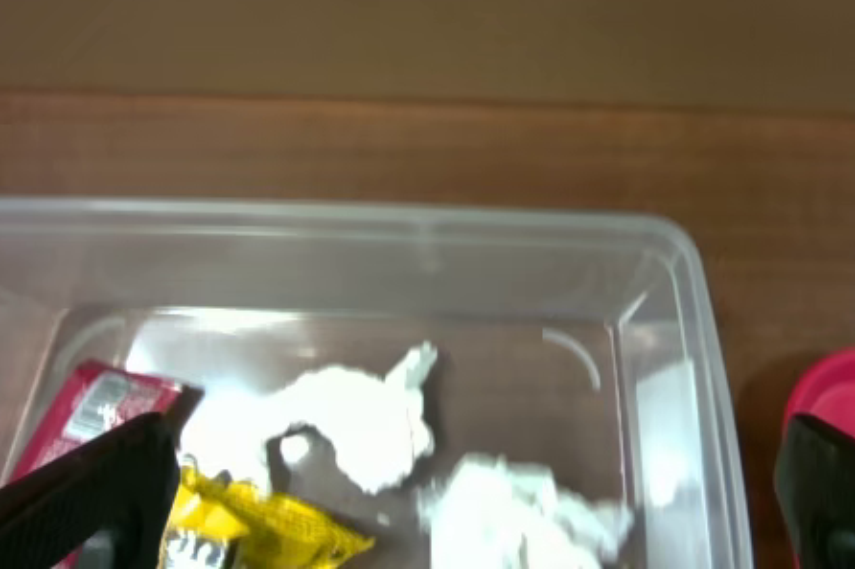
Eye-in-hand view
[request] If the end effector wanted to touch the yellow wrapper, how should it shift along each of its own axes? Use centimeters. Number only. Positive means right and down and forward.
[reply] -8.0, 16.3, 10.6
